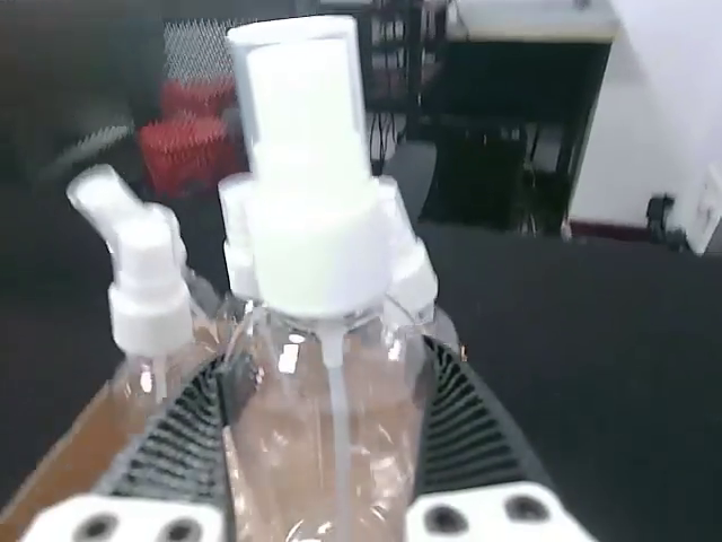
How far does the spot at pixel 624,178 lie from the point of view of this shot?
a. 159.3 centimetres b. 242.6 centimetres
a
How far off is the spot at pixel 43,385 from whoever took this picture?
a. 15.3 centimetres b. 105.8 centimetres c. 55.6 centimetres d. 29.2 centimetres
d
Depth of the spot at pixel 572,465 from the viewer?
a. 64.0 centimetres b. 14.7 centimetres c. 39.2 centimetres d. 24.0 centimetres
d
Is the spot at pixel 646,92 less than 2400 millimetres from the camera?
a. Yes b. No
a
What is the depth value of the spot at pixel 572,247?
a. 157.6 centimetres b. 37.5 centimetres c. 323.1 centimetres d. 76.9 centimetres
b
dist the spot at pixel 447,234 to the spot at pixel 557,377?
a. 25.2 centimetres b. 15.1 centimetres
b
